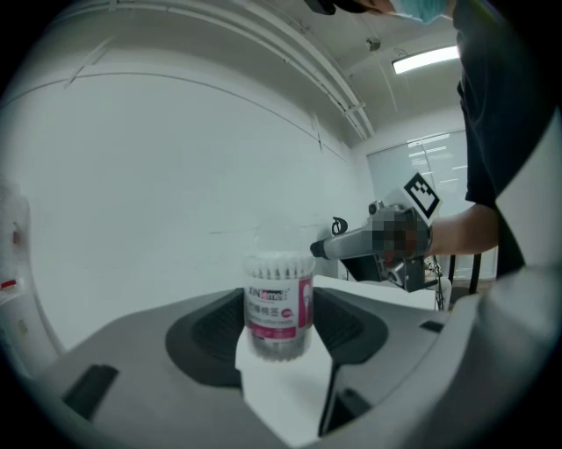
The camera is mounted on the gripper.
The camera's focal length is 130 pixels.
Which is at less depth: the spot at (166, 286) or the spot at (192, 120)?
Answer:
spot at (166, 286)
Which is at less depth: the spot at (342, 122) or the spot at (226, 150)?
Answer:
spot at (226, 150)
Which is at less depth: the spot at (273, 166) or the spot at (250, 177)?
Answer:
spot at (250, 177)
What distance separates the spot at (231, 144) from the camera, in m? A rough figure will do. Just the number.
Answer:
0.76
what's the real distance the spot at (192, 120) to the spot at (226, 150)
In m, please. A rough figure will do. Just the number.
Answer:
0.29
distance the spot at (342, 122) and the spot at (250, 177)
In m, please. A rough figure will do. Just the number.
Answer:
3.28
